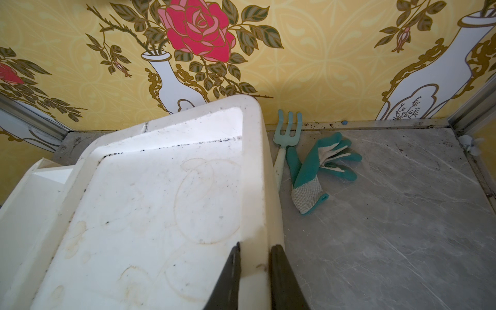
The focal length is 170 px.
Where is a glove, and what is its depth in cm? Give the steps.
Pixel: (328, 151)
Opposite edges: (292, 185), (351, 142)
Span in the image = √((351 - 292)² + (185 - 142)²) = 73 px
True span ≈ 16.0 cm
Depth = focal length × true span / span in the image = 170 × 16.0 / 73 = 37.3 cm
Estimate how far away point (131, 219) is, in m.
0.160
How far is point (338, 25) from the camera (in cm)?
28.2
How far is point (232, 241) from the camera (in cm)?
12.1
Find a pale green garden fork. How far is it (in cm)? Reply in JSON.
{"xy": [285, 140], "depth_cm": 43.6}
